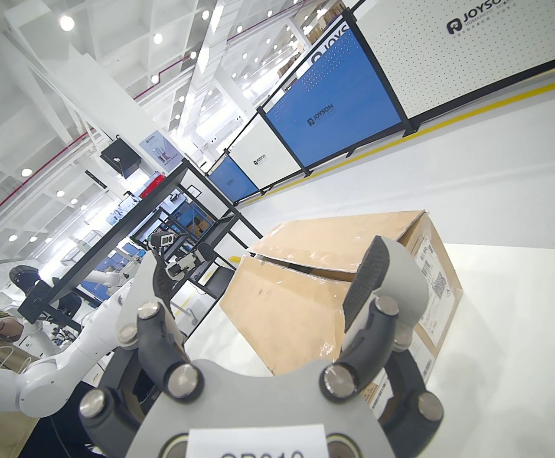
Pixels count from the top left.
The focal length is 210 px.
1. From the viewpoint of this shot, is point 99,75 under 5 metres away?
yes
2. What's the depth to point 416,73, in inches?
63.2 inches
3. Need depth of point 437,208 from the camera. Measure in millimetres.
1180 millimetres
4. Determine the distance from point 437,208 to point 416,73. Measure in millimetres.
1265 millimetres
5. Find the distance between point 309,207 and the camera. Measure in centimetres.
236.8 centimetres
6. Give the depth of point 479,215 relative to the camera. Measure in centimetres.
97.2 centimetres
